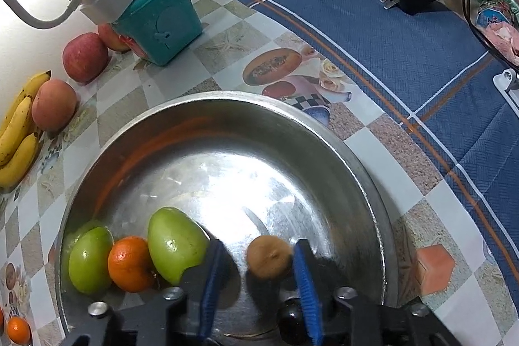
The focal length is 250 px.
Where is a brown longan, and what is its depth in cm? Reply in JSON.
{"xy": [269, 256], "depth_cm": 12.4}
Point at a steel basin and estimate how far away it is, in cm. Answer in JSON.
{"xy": [360, 171], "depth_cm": 11.6}
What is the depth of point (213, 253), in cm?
10.8
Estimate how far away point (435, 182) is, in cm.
13.1
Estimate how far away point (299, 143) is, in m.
0.141
